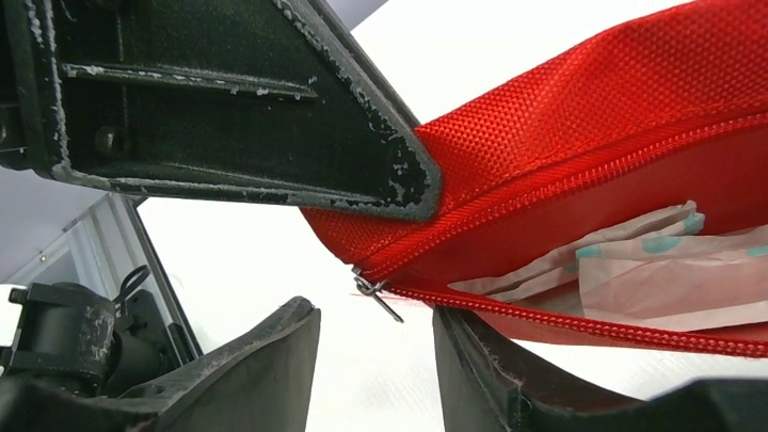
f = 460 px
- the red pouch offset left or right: right: 61 mm
